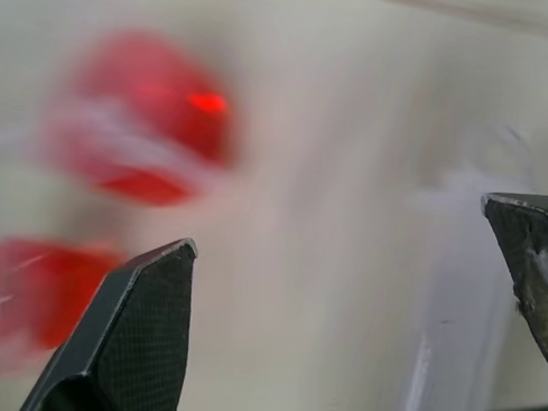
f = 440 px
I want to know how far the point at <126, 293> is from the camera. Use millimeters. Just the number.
73
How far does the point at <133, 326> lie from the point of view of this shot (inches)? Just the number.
2.8
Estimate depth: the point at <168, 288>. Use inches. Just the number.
3.4
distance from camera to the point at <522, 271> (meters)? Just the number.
0.083
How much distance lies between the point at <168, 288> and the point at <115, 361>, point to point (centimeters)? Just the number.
2.3
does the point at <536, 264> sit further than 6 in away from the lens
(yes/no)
no
